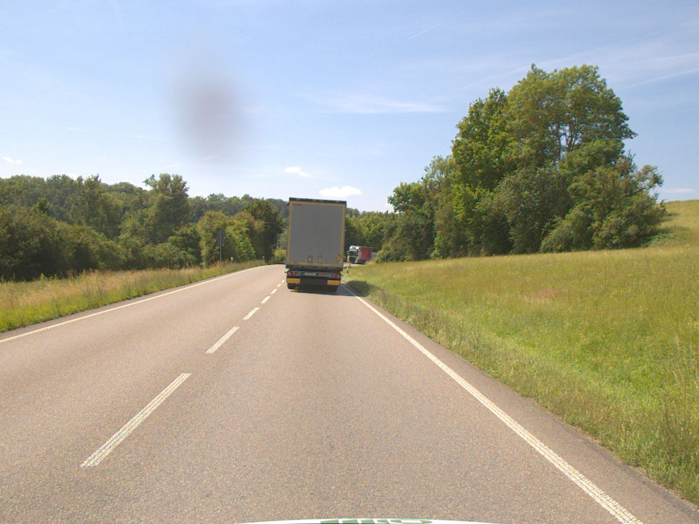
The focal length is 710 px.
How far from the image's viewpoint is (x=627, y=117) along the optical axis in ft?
253

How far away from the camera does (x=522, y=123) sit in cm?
7133

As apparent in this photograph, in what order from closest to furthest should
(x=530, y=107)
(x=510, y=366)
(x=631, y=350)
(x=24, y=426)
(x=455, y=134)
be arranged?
(x=24, y=426) < (x=510, y=366) < (x=631, y=350) < (x=530, y=107) < (x=455, y=134)

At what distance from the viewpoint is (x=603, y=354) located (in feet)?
37.4

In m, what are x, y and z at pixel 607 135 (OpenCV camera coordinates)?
(26.26, -12.27, 72.10)

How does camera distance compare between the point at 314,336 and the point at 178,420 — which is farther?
the point at 314,336

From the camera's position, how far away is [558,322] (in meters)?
15.5

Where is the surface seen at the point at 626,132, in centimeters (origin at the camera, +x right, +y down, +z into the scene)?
(3043, -1356, 7780)

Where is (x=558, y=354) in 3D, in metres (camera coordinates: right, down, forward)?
(3.64, 1.54, 12.34)

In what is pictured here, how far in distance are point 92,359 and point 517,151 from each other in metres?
63.2

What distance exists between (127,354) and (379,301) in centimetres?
1546

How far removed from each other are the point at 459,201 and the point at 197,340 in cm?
6608

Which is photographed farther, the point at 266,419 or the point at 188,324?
the point at 188,324

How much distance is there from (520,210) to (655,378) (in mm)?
58635

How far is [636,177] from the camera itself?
55357 mm

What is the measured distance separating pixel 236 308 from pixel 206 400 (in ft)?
39.5

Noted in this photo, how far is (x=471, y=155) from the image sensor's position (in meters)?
77.4

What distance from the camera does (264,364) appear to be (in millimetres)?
9769

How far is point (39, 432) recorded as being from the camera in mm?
5920

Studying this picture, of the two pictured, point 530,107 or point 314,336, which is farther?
point 530,107

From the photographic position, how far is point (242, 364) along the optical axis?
9.80m

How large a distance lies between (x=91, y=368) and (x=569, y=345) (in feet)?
26.8

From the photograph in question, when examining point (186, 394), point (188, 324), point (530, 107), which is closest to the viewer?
point (186, 394)
